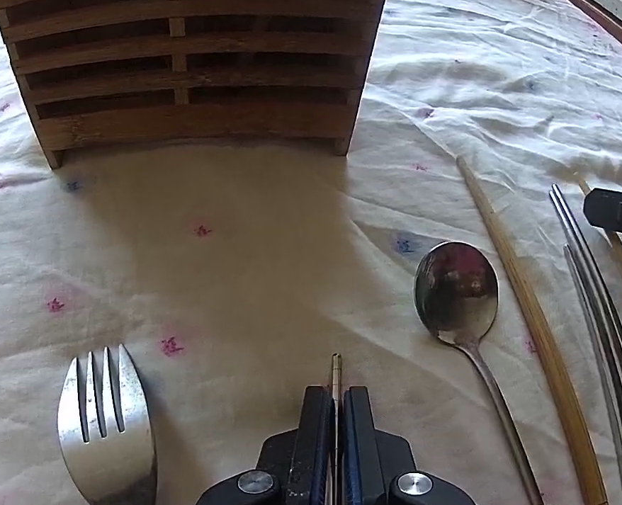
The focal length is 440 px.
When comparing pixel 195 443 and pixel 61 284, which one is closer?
pixel 195 443

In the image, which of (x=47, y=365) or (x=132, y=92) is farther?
(x=132, y=92)

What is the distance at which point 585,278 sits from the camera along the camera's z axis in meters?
0.166

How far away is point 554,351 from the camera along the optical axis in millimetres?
142

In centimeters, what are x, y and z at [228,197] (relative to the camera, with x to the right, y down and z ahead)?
(-3.2, -2.2, 17.0)

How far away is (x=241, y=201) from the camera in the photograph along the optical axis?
16.9 centimetres

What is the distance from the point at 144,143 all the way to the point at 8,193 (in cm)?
6.8

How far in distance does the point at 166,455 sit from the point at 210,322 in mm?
45

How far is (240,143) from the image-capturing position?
0.618 feet

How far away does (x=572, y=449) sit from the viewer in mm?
120

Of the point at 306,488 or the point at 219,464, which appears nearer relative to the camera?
the point at 306,488

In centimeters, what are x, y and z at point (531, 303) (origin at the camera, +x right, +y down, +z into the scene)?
(8.5, 1.9, 15.3)

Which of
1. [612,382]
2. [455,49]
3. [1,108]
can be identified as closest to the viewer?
[612,382]

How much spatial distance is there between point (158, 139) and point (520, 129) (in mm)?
195

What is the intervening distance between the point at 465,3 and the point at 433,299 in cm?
35.6

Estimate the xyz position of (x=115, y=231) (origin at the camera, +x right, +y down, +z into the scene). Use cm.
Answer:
(-7.4, -0.9, 15.4)

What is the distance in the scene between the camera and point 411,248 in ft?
0.538

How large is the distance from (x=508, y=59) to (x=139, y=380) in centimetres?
32.4

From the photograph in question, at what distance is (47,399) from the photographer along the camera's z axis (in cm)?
11.3

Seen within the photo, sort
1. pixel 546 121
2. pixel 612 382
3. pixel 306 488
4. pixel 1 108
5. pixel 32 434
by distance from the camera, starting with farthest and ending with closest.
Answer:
pixel 546 121
pixel 1 108
pixel 612 382
pixel 32 434
pixel 306 488

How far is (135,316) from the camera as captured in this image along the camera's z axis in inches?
5.30

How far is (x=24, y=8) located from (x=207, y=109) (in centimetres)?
8.8

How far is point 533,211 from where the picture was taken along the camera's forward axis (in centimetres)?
18.7
